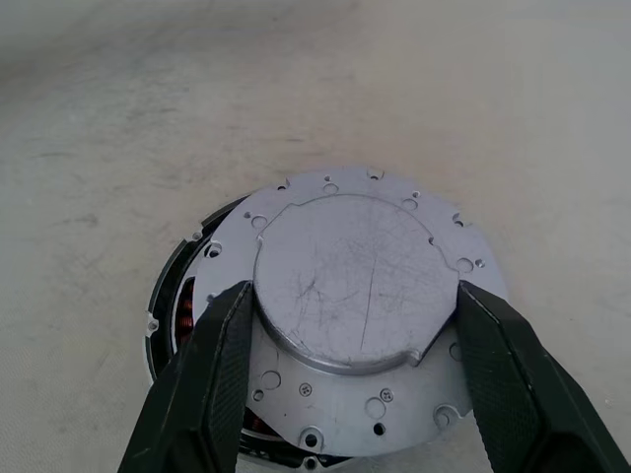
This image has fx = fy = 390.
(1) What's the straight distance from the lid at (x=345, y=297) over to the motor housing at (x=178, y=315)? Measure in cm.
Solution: 5.7
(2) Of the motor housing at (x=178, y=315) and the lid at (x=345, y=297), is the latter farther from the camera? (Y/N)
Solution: N
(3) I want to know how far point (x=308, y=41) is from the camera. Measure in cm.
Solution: 23.4
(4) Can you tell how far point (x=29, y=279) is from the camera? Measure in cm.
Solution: 15.0
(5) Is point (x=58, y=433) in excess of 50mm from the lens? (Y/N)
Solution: Y
